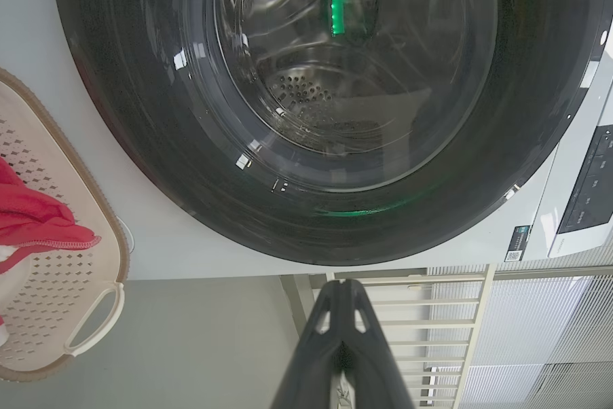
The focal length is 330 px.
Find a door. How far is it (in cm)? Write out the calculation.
Position in the image: (144, 168)
Endpoints: (111, 132), (565, 132)
Size in the image = 565 - 111 = 454 px
Actual size ≈ 45.3 cm
Distance from the camera = focal length × actual size / size in the image = 330 × 45.3 / 454 = 32.9 cm
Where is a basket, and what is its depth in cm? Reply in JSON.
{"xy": [104, 223], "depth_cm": 42.4}
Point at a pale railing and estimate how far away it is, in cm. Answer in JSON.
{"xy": [471, 337], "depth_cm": 173.6}
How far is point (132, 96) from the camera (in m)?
0.31
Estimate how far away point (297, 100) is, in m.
0.38
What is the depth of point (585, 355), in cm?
193.5
